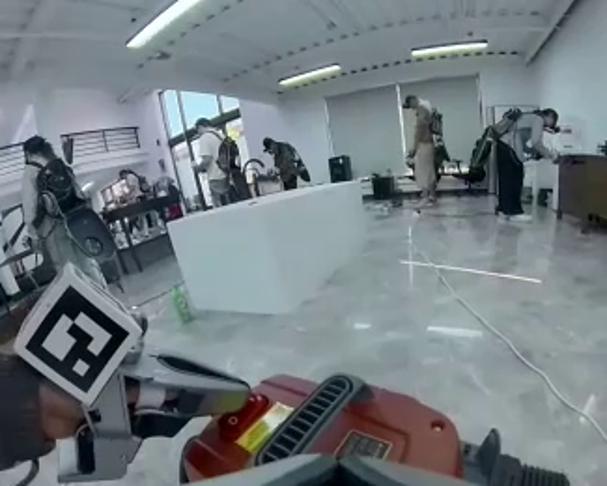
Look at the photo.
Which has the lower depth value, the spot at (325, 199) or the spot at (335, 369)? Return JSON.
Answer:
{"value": "spot at (335, 369)"}
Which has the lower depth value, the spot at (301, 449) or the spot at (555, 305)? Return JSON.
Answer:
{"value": "spot at (301, 449)"}
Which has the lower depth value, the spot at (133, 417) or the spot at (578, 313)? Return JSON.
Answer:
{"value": "spot at (133, 417)"}
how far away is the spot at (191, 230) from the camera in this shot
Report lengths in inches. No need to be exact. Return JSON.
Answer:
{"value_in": 62}
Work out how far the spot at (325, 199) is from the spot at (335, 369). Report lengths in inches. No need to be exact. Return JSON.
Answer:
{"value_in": 47}
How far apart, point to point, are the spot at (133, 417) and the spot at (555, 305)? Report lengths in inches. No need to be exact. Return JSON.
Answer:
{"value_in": 60}
